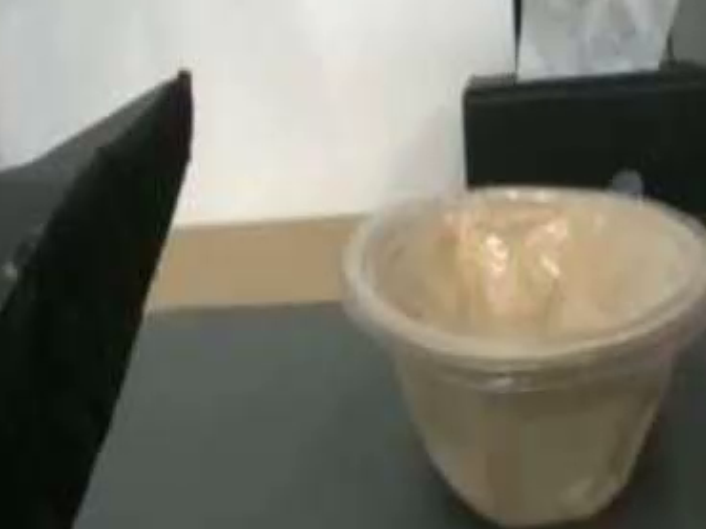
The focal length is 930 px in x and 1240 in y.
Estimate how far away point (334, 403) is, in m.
0.47
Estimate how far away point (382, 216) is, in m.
0.42
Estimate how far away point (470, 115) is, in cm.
71.8
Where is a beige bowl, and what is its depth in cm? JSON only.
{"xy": [600, 277], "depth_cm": 43.4}
